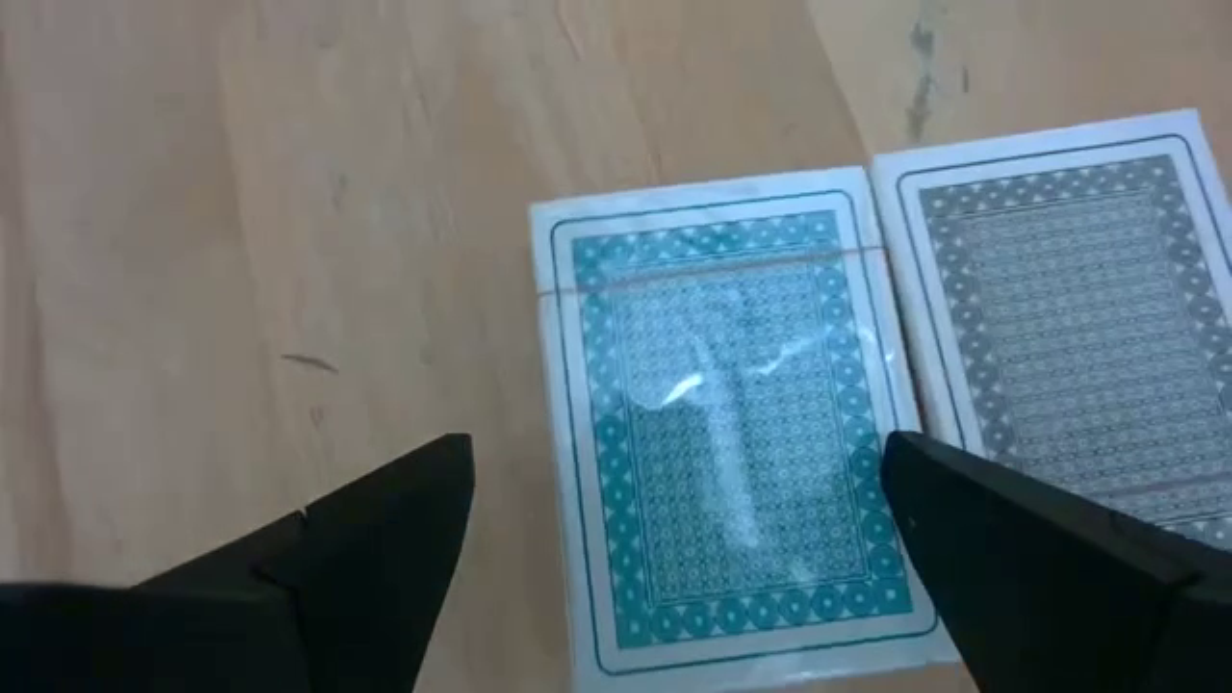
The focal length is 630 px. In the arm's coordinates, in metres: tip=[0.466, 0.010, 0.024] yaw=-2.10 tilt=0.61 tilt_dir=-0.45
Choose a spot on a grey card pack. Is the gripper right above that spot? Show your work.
Grey card pack: pixel (1078, 316)
Where the gripper would land: (677, 456)
Gap right in the image ≈ 0.075 m
Gap up in the image ≈ 0.026 m
Image right, in the arm's axes = (cos(yaw), sin(yaw)) = (cos(-2.10), sin(-2.10)) = (-0.505, -0.863)
Image up, in the arm's axes = (-sin(yaw), cos(yaw)) = (0.863, -0.505)
Move = gap right * image right + gap up * image up = 0.075 * (-0.505, -0.863) + 0.026 * (0.863, -0.505) = (-0.015, -0.078) m
Goal = tip + move = (0.466, 0.010) + (-0.015, -0.078) = (0.451, -0.068) m
Distance to move = sqrt((-0.015)^2 + (-0.078)^2) = 0.079 m
Lined up (within 0.02 m)? 0.079 >= 0.02, so no
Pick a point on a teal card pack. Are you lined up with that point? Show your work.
Teal card pack: pixel (732, 416)
Where the gripper would land: (677, 456)
Gap right in the image ≈ 0.010 m
Gap up in the image ≈ 0.007 m
Image right, in the arm's axes = (cos(yaw), sin(yaw)) = (cos(-2.10), sin(-2.10)) = (-0.505, -0.863)
Image up, in the arm's axes = (-sin(yaw), cos(yaw)) = (0.863, -0.505)
Move = gap right * image right + gap up * image up = 0.010 * (-0.505, -0.863) + 0.007 * (0.863, -0.505) = (0.001, -0.012) m
Goal = tip + move = (0.466, 0.010) + (0.001, -0.012) = (0.467, -0.002) m
Distance to move = sqrt(0.001^2 + (-0.012)^2) = 0.012 m
Lined up (within 0.02 m)? 0.012 < 0.02, so yes
